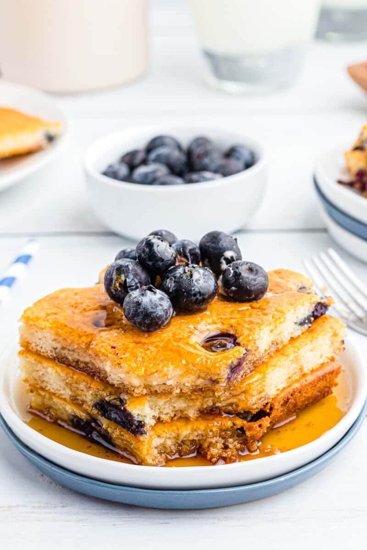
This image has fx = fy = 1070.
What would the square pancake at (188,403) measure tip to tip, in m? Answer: approximately 0.095 m
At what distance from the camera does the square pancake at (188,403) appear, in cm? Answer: approximately 31.8 cm
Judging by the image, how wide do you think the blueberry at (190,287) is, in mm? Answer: approximately 17 mm
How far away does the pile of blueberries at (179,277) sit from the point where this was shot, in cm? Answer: approximately 32.1 cm
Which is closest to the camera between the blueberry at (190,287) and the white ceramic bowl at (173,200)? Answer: the blueberry
